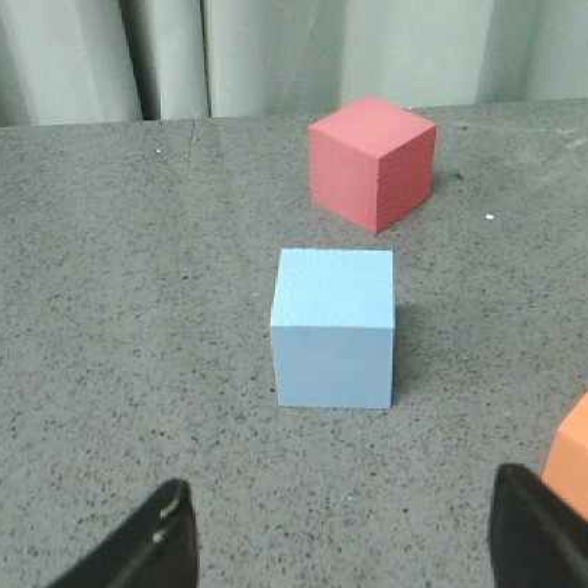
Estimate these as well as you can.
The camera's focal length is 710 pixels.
<question>For this image, determine the depth of the block located at (x=372, y=151). (Unit: centimeters)</question>
<answer>Close to 45.3 cm.</answer>
<question>Does the block located at (x=372, y=151) lie on the left-hand or right-hand side of the gripper?</question>
<answer>I'd say right.</answer>
<question>In the wrist cam view, is the block located at (x=372, y=151) up or down from where the gripper points, and by how much in centimeters?</question>
<answer>Approximately 1.9 cm up.</answer>
